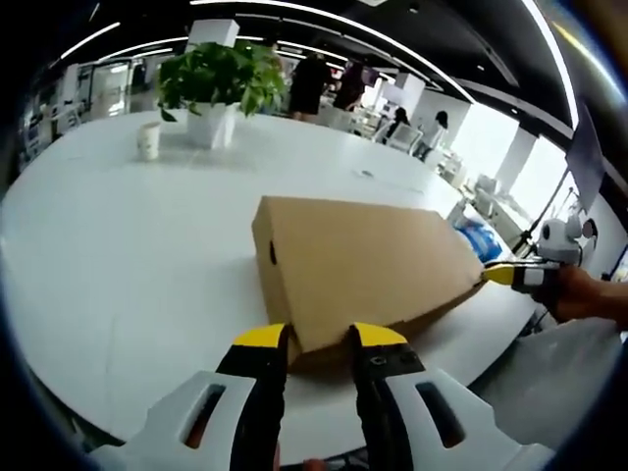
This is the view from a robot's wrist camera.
Operator: What is the Euclidean distance between point (x=173, y=199) and point (x=255, y=124)? In inches, please.
Robot: 23.7
Operator: What is the Euclidean distance between point (x=410, y=309) and point (x=277, y=362)? In inches, please.
Robot: 4.5
Operator: What is the Euclidean distance between point (x=261, y=381) and point (x=155, y=173)? In inches, please.
Robot: 18.1
Operator: From the viewpoint of this shot, is point (x=261, y=381) under 4 inches away? Answer yes or no.
Robot: Yes.
